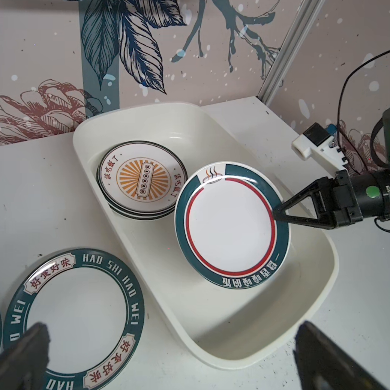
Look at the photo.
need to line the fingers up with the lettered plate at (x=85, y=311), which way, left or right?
left
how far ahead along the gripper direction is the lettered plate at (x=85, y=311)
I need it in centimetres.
19.2
